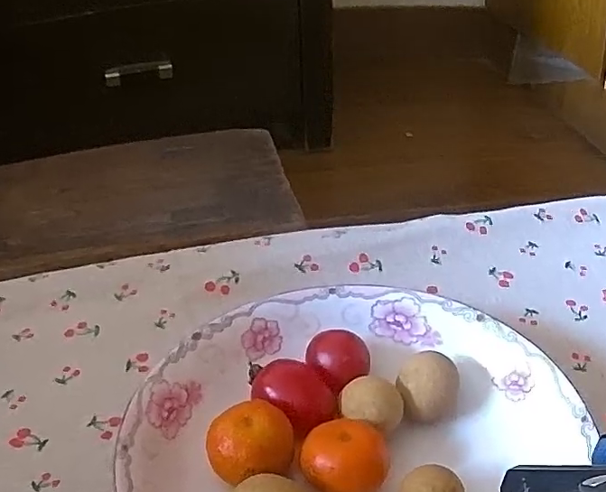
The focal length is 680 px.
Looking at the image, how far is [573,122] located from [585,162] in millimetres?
123

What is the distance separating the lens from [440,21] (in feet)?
4.502

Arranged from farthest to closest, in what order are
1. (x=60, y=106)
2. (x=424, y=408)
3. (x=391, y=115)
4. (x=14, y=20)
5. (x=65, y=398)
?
(x=391, y=115) > (x=60, y=106) > (x=14, y=20) > (x=65, y=398) > (x=424, y=408)

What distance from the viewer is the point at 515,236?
0.407 metres

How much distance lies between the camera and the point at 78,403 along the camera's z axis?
0.301 metres

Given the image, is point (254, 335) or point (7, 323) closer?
point (254, 335)

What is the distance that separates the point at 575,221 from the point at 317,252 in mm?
176

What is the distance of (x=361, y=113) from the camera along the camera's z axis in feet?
3.838

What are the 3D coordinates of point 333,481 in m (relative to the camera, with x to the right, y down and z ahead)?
(0.013, 0.085, 0.236)

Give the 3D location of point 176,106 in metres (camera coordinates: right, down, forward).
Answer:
(-0.175, -0.203, 0.951)

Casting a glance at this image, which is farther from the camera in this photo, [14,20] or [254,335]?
[14,20]

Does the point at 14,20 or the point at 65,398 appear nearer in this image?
the point at 65,398

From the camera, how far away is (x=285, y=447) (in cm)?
24.6

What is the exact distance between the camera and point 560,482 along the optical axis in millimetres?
151

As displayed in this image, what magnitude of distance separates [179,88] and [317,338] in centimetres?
72.1

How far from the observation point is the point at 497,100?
1.252 m

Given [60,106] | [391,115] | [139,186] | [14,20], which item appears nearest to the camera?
[139,186]

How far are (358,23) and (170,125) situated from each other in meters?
0.558

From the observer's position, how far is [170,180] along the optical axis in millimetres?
470

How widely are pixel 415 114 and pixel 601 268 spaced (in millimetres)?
830

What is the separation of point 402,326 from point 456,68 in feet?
3.869

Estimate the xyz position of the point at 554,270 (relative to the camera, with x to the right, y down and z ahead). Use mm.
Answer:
(150, 9, 383)

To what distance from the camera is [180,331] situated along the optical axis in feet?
1.129
